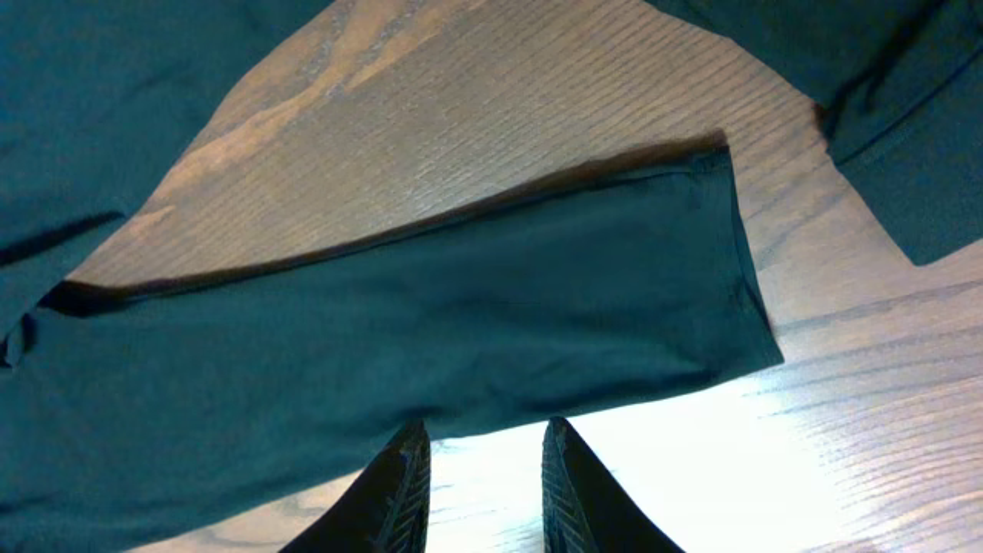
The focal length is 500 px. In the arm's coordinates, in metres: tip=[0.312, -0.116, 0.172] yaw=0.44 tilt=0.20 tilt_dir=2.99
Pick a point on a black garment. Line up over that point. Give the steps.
Black garment: pixel (882, 56)
Going straight down, the gripper lands at: (545, 233)
Gap right in the picture ≈ 0.131 m
Gap up in the picture ≈ 0.084 m
Picture right, in the arm's axes = (cos(yaw), sin(yaw)) = (cos(0.44), sin(0.44)) = (0.905, 0.426)
Picture up, in the arm's axes = (-sin(yaw), cos(yaw)) = (-0.426, 0.905)
Move = gap right · picture right + gap up · picture up = 0.131 · (0.905, 0.426) + 0.084 · (-0.426, 0.905) = (0.083, 0.132) m
Target = tip + move = (0.312, -0.116) + (0.083, 0.132) = (0.395, 0.016) m
Distance to move = √(0.083² + 0.132²) = 0.156 m
Lined up before the move (within 0.02 m)? 0.156 ≥ 0.02, so no
